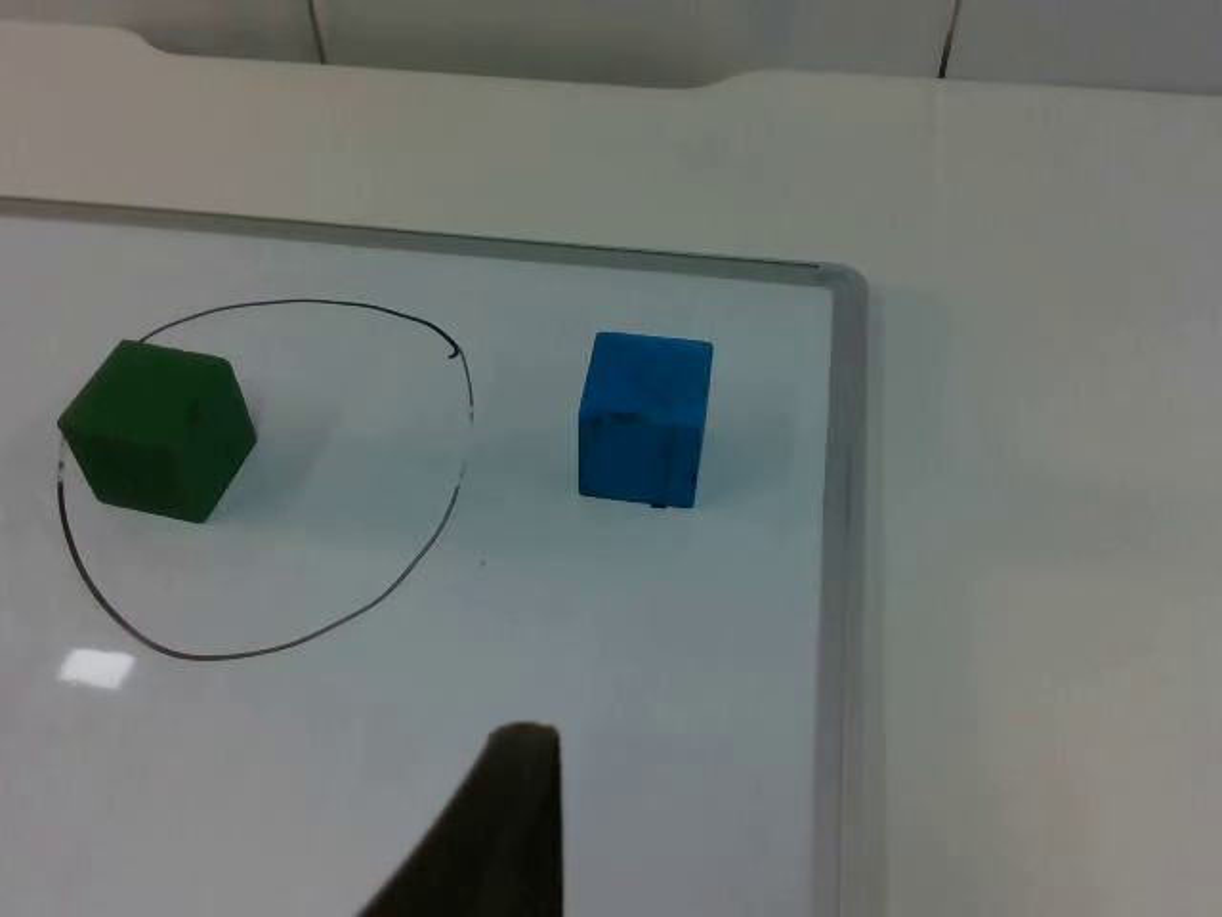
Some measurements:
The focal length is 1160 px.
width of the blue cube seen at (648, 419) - 4.9 cm.
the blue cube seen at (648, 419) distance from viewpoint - 45.2 cm.
